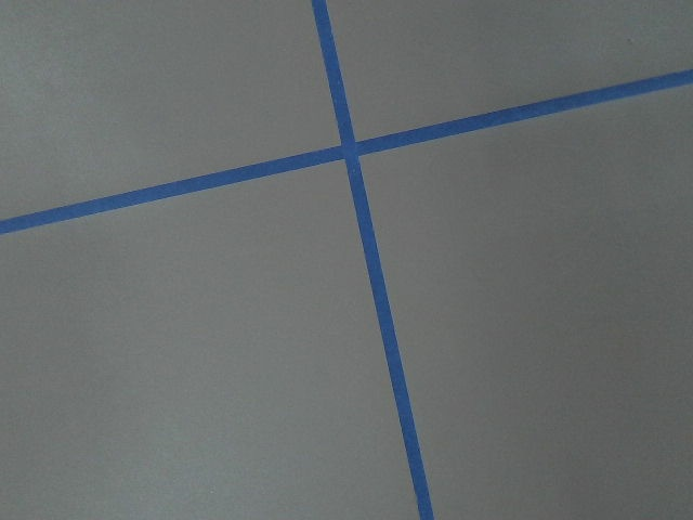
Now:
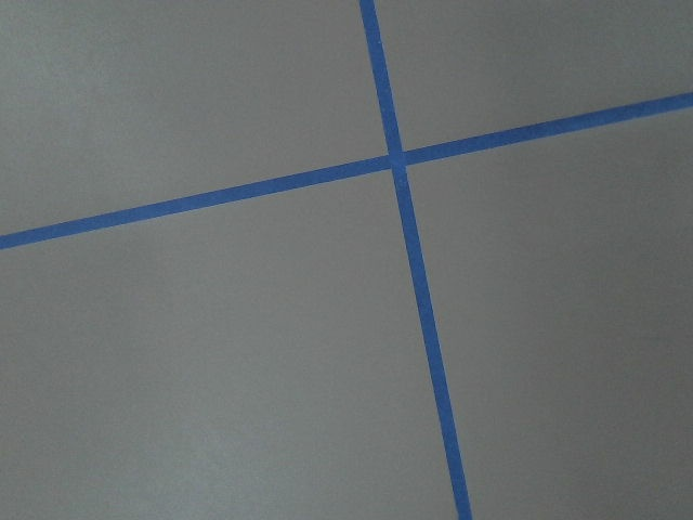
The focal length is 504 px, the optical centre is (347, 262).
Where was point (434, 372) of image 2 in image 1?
[391, 358]
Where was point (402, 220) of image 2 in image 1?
[356, 209]
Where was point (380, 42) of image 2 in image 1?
[331, 36]
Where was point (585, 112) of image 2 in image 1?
[529, 102]
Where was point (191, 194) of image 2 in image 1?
[146, 186]
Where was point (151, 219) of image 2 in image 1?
[105, 212]
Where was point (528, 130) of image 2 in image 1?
[476, 120]
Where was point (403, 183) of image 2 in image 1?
[356, 173]
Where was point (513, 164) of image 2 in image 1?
[462, 153]
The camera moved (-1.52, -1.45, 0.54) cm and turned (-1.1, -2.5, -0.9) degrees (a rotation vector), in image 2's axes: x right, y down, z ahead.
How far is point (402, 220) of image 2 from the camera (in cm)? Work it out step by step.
Match in image 1: (356, 209)
Lens distortion: small
With the camera's turn undone = (356, 209) rotated by (1.1, 2.5, 0.9) degrees = (379, 199)
Disparity in x = 379 - 402 = -23 px
Pixels from centre = 379 - 347 = 32 px
Depth = (focal length · move right - pixels from centre · move ahead) / disparity = (504 · (-1.52) - 32 · 0.54) / (-23) = (-766.08 - 17.28) / (-23) = -783.36 / (-23) = 34.1 cm
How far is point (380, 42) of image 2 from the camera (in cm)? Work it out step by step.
Match in image 1: (331, 36)
Lens distortion: small
With the camera's turn undone = (331, 36) rotated by (1.1, 2.5, 0.9) degrees = (357, 24)
Disparity in x = 357 - 380 = -23 px
Pixels from centre = 357 - 347 = 10 px
Depth = (focal length · move right - pixels from centre · move ahead) / disparity = (504 · (-1.52) - 10 · 0.54) / (-23) = (-766.08 - 5.4) / (-23) = -771.48 / (-23) = 33.5 cm
